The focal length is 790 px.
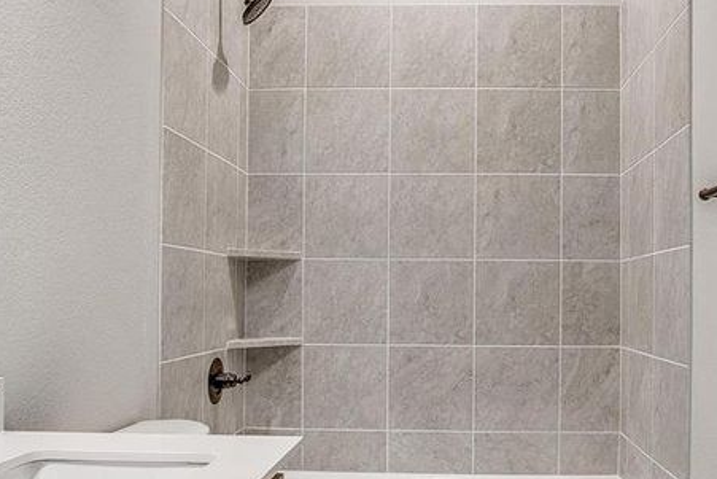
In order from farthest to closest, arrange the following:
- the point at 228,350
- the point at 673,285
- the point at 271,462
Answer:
the point at 228,350 → the point at 673,285 → the point at 271,462

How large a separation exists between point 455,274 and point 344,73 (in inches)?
33.0

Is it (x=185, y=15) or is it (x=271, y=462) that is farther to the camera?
(x=185, y=15)

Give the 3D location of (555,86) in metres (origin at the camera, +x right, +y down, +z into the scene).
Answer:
(0.72, -0.55, 2.86)

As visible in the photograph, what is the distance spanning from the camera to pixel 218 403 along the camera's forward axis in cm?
256

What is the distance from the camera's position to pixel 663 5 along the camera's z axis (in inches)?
89.7

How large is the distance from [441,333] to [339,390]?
43cm

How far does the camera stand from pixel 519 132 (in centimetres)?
286

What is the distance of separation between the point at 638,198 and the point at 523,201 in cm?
44

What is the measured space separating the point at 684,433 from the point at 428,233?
1206 mm

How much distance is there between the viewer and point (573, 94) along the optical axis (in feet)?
9.36

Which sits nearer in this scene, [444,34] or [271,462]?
[271,462]

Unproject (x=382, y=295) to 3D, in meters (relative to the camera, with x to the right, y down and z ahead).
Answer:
(0.09, 0.21, 2.89)

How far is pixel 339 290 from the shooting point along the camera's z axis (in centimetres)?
291

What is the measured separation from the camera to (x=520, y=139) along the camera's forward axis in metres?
2.86

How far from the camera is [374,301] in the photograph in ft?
9.50

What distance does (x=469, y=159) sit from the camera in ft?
9.43

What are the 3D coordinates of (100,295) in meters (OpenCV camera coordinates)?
(-0.57, 0.13, 1.81)

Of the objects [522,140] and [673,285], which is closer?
[673,285]

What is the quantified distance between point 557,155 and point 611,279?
0.49m

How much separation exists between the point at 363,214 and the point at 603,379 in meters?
1.06

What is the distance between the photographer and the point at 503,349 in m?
2.82

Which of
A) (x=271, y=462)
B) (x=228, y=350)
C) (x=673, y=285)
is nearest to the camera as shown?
(x=271, y=462)
